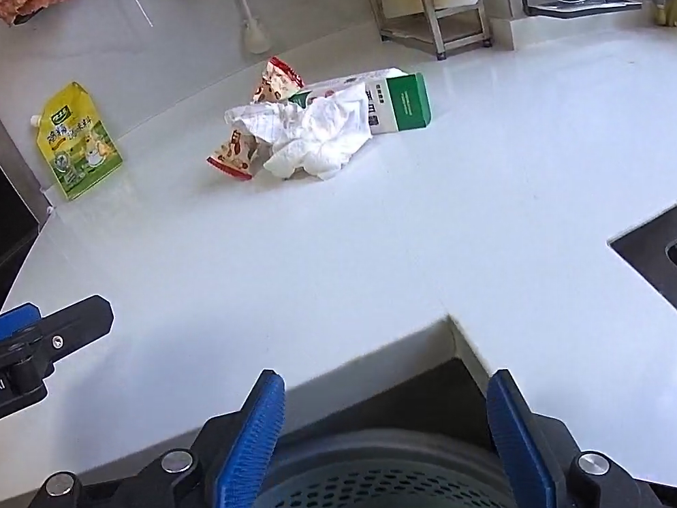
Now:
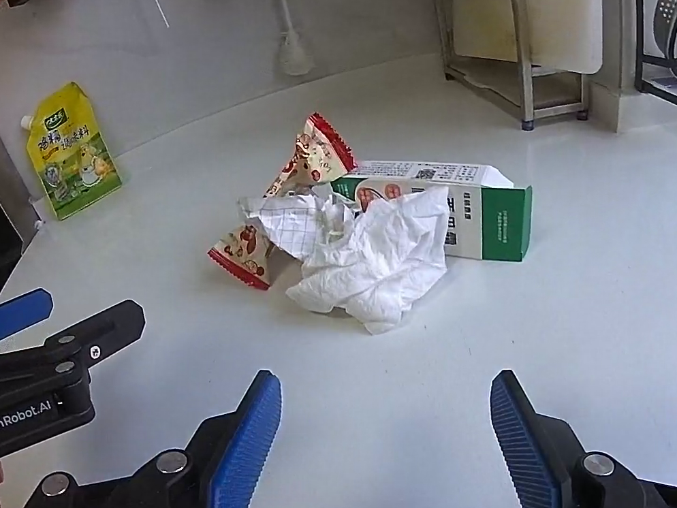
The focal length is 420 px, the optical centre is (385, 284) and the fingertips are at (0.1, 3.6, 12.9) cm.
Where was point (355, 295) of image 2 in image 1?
[308, 153]
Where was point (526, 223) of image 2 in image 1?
[423, 98]
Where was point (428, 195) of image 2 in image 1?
[351, 89]
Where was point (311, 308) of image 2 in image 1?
[280, 174]
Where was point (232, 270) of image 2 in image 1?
[224, 170]
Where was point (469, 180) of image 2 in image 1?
[378, 77]
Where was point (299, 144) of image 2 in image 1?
[264, 77]
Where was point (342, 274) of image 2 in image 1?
[299, 143]
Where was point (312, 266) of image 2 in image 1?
[279, 144]
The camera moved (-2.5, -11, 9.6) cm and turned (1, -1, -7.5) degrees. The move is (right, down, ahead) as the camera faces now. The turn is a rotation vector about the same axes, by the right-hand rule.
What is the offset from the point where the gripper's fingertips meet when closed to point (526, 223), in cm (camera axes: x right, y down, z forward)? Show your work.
Match in image 1: (423, 98)
Lens distortion: too large to triangulate
Depth ≈ 23.9 cm
Right of the camera ≈ 8.5 cm
Down from the camera ≈ -3.7 cm
Offset = (right, down, depth) - fingertips = (8.5, -3.7, 23.9) - (0.1, 3.6, 12.9) = (8.4, -7.3, 11.0) cm
If I closed now, would that point be between the fingertips? no
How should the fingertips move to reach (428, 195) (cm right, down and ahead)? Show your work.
Match in image 1: (351, 89)
Lens distortion: too large to triangulate
Depth ≈ 23.1 cm
Right of the camera = (x - centre x) * depth / focal length = (428 - 385) * 23.1 / 420 = 2.4 cm
Down from the camera = (y - centre y) * depth / focal length = (195 - 284) * 23.1 / 420 = -4.9 cm
Offset = (right, down, depth) - fingertips = (2.4, -4.9, 23.1) - (0.1, 3.6, 12.9) = (2.3, -8.5, 10.2) cm
If I closed now, would that point be between the fingertips? no
